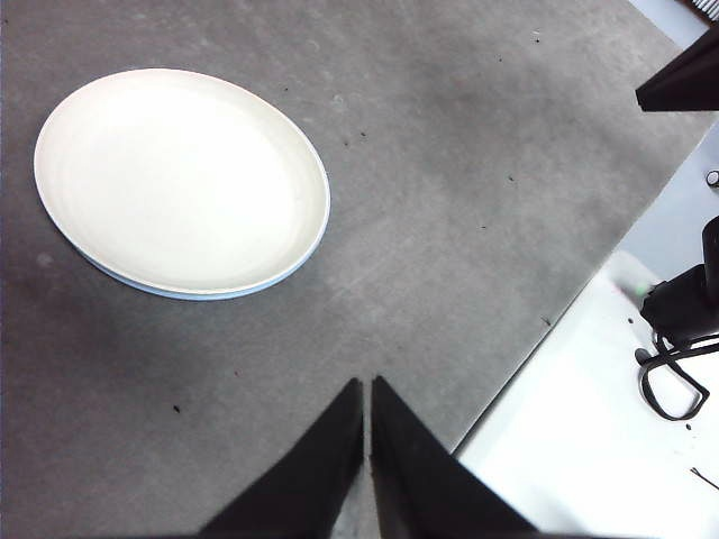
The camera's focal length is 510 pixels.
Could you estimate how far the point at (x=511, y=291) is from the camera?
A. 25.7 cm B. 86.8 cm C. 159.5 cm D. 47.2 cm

D. 47.2 cm

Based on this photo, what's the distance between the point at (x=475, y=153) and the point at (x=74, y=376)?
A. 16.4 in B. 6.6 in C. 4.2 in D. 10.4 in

A. 16.4 in

